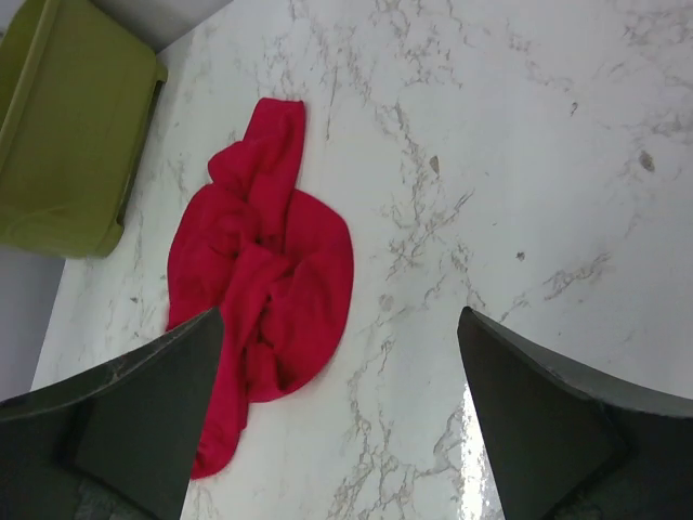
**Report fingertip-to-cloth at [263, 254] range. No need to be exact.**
8in.

